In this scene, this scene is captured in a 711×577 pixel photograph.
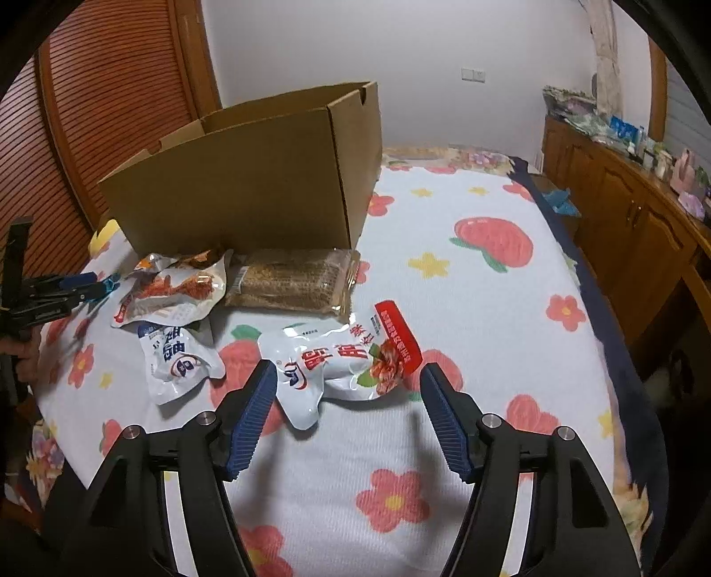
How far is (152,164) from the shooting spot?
17.7cm

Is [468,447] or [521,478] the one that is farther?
[521,478]

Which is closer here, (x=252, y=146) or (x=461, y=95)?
(x=252, y=146)

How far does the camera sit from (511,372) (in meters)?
0.140

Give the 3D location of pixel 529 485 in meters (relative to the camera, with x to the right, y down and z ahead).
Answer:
(0.097, 0.102, 0.094)

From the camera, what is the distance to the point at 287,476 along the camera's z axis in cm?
11.9

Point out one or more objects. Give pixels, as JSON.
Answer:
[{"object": "wooden cabinet", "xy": [622, 231]}]

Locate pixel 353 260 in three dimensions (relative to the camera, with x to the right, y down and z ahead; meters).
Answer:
(0.004, -0.025, 0.207)

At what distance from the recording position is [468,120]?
5.152 feet

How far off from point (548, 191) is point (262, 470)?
77.12 inches

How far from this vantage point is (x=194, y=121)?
0.345m

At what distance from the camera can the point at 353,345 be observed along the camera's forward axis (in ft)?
0.517

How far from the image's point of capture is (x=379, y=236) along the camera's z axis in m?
0.244

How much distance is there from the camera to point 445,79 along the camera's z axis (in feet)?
4.518

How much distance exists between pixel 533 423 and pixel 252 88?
2.453 metres

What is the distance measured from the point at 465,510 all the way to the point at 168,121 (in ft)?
4.634

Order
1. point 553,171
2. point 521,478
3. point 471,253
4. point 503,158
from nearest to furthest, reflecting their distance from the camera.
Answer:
point 521,478 < point 471,253 < point 503,158 < point 553,171

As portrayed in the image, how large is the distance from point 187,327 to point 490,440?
197 millimetres
